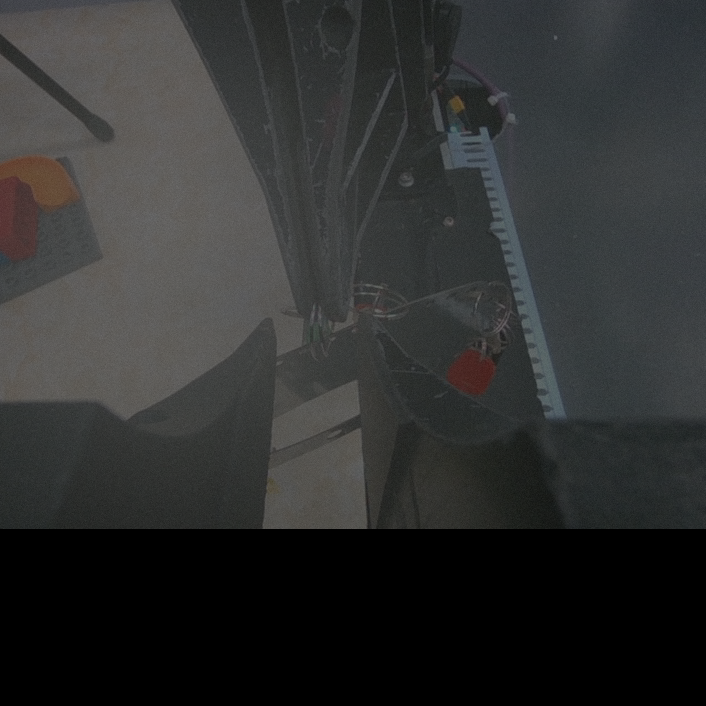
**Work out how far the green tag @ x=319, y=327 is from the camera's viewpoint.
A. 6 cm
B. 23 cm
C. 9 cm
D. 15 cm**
D

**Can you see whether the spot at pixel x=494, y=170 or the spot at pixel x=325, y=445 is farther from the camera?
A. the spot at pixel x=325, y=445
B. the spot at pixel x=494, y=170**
B

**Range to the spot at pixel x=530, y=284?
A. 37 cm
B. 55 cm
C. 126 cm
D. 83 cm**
A

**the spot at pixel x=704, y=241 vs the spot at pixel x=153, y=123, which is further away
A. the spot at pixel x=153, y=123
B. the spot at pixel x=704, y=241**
A

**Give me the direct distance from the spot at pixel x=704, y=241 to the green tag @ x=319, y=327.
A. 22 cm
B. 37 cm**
B

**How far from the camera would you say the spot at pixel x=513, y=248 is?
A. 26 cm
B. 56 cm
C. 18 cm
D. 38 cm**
D

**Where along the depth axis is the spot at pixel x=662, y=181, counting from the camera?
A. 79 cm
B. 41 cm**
B

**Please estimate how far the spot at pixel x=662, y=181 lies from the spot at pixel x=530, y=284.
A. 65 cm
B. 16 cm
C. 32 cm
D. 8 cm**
B

